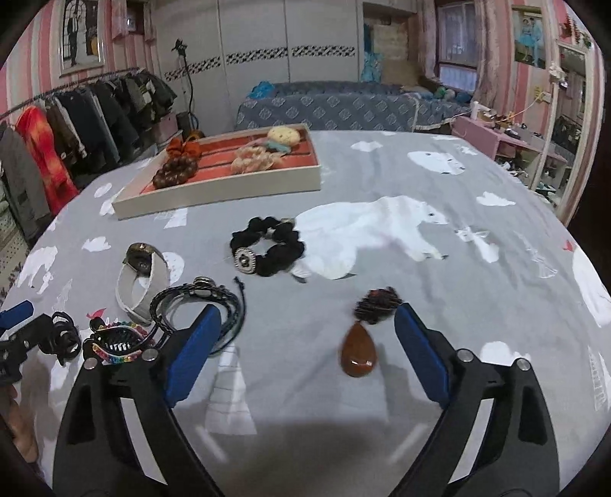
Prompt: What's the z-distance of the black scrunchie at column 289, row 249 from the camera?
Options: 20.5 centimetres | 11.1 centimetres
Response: 20.5 centimetres

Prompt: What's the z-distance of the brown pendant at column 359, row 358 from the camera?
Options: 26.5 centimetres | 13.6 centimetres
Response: 13.6 centimetres

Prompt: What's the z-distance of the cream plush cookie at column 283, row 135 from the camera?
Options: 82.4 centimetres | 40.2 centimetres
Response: 40.2 centimetres

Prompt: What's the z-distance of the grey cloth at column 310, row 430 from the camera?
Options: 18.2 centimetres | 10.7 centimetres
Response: 10.7 centimetres

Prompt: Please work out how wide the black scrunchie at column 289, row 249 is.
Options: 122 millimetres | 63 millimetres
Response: 63 millimetres

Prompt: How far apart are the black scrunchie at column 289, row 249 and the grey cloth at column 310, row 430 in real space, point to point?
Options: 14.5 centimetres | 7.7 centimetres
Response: 14.5 centimetres

